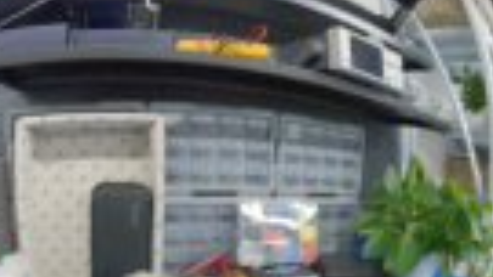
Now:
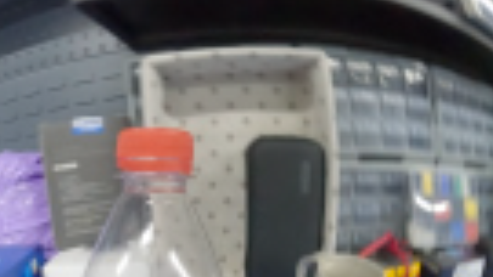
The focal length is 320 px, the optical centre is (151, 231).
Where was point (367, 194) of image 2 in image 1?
[199, 223]
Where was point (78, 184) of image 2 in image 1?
out of view
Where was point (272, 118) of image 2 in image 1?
[117, 164]
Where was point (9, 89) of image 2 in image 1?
out of view
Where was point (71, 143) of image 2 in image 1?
out of view
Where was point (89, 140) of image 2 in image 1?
out of view
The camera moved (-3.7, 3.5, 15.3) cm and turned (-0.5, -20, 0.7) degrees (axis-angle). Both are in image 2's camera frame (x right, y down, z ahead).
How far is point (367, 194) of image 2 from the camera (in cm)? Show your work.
In image 1: (199, 223)
Lens distortion: too large to triangulate
Estimated depth ≈ 44.5 cm
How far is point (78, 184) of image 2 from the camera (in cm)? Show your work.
In image 1: out of view, so can't triangulate
Estimated depth ≈ 45.8 cm
